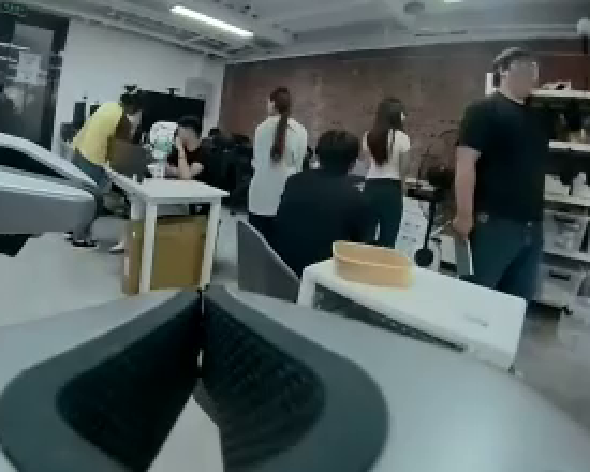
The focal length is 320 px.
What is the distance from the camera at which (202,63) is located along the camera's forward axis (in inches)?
205.08

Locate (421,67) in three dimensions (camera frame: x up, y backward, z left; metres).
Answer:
(1.949, -3.636, -1.659)

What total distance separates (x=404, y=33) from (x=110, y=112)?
365.8 centimetres

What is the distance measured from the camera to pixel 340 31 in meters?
4.166

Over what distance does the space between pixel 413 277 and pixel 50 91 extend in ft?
17.742

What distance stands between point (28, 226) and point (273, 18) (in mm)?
4864

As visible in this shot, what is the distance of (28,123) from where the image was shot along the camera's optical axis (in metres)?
3.631

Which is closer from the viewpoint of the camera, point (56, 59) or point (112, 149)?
point (112, 149)

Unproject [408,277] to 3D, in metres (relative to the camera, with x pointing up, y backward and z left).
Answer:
(-0.093, -0.717, -0.239)

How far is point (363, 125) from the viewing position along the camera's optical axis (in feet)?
14.022

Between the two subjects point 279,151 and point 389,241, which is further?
point 389,241

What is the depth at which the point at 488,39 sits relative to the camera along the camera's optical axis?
304.1cm

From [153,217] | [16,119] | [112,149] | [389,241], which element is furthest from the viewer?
[16,119]

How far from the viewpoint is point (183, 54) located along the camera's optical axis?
491.5 cm

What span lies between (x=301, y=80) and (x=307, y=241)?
405.2 centimetres

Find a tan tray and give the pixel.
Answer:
[372, 262]

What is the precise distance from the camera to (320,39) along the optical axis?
436.5cm

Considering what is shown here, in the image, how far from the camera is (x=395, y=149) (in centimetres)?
262.5
